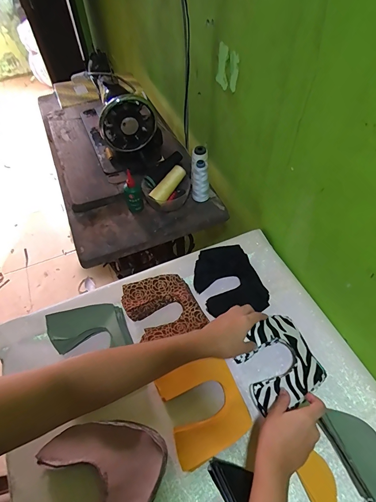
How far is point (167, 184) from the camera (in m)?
0.745
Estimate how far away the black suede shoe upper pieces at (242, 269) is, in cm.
63.3
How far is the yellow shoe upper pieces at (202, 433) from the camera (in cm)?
49.6
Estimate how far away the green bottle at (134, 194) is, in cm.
75.6
